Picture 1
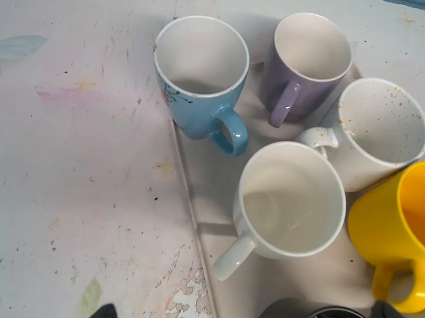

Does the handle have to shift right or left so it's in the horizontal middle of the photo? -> left
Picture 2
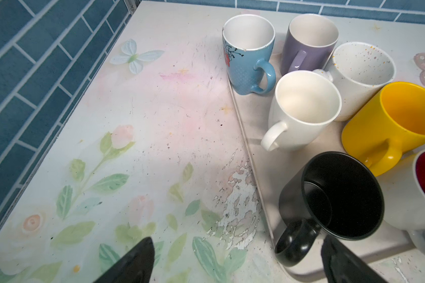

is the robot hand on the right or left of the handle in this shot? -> left
